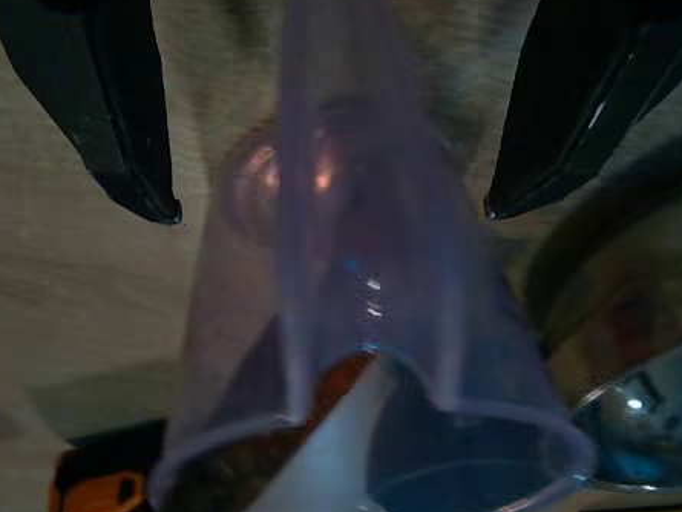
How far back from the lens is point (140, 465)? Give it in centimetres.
30.2 centimetres
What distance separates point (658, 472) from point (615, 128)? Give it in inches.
8.3 inches
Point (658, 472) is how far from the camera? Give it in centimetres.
24.7 centimetres
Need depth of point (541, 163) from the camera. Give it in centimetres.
9.7 centimetres
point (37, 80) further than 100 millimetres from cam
nope
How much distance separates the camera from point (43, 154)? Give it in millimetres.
172 millimetres
